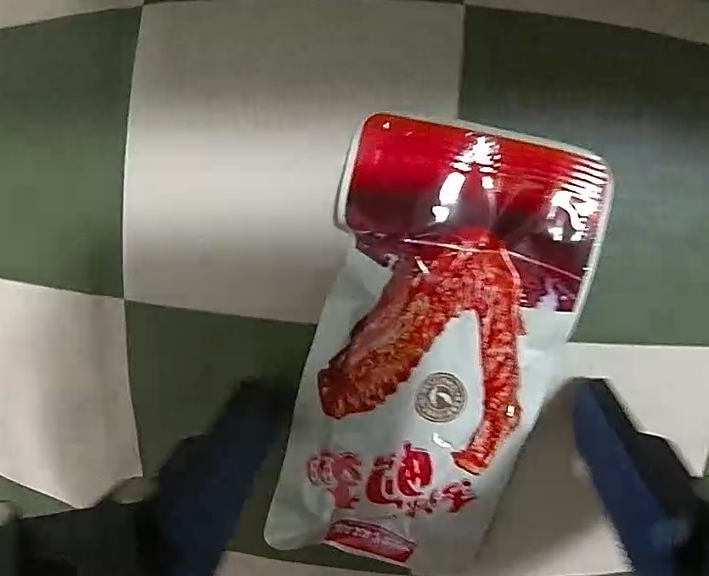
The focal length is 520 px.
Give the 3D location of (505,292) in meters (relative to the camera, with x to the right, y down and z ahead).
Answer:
(0.030, 0.001, 0.101)

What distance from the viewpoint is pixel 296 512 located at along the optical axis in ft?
0.388

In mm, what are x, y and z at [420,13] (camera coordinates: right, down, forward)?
(12, -53, 90)

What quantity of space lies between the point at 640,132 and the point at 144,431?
5.37 inches

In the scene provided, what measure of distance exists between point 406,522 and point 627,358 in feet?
0.211

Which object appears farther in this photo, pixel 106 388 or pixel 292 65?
pixel 106 388

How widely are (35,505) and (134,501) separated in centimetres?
11.1

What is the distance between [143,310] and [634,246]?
0.361 ft

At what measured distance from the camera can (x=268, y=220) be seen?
105 millimetres

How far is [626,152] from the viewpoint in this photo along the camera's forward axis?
92 millimetres

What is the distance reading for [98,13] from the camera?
99 mm

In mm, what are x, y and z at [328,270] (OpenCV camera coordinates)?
(-5, -4, 107)

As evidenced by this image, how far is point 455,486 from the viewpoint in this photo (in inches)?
4.41

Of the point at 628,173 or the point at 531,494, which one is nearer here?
the point at 628,173

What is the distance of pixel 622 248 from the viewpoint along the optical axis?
9.6cm

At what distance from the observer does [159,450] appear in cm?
12.6

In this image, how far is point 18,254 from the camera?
0.116 meters

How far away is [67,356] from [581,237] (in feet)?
0.414

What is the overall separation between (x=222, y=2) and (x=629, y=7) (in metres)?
0.084

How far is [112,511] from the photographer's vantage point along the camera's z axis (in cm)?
7.1
